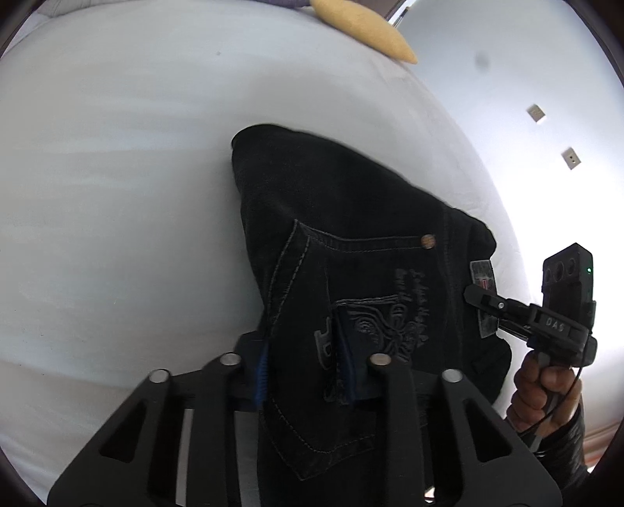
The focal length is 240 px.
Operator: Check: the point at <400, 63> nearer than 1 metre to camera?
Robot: Yes.
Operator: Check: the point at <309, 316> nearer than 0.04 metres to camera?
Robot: No.
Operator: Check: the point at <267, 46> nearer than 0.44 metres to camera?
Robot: Yes.
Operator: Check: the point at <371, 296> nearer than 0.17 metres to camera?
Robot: Yes.
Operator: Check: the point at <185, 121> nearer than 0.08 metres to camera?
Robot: No.
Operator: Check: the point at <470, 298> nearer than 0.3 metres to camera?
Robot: Yes.
